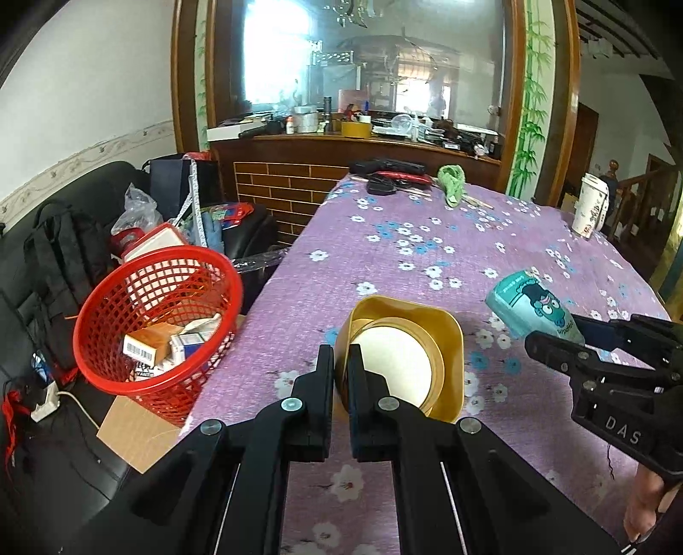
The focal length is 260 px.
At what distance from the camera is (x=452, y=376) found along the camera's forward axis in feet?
0.405

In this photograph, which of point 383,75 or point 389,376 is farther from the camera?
point 383,75

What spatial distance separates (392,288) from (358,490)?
0.217 metres

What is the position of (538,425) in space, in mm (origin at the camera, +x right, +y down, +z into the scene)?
(177, 126, 157)

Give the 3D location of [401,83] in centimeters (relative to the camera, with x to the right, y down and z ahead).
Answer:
(24.2, -78.1, 78.4)

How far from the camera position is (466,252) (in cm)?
37.6

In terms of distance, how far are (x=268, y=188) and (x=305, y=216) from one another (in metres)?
0.204

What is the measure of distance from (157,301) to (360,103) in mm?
955

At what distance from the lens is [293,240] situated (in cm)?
114.5

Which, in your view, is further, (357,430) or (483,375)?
(483,375)

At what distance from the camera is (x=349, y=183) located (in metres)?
0.576

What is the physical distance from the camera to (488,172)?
0.775 metres

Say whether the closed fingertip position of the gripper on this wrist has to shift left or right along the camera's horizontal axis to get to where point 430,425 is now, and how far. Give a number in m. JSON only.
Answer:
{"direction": "right", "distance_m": 0.029}

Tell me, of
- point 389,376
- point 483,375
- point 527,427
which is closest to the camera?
point 389,376

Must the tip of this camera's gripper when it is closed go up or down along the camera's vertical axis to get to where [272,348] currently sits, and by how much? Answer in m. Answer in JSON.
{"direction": "down", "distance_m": 0.022}

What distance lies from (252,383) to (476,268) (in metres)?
0.325

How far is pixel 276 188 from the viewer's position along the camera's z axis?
1.014 m

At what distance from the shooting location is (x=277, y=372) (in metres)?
0.205

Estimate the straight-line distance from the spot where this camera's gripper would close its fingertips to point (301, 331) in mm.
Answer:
118

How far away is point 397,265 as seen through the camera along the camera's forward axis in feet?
1.123

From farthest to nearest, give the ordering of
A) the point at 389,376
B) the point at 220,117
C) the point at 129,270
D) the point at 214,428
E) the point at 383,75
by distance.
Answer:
the point at 220,117
the point at 383,75
the point at 129,270
the point at 389,376
the point at 214,428

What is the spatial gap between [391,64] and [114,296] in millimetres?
1121

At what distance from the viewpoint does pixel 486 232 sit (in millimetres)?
446

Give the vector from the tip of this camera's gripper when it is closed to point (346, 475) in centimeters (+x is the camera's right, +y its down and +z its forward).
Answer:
(0.5, 9.5, 1.4)

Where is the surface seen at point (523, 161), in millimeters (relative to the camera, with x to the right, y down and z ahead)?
(772, -519, 817)

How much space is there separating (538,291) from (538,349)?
41 millimetres

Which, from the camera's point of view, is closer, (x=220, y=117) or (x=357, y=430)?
(x=357, y=430)
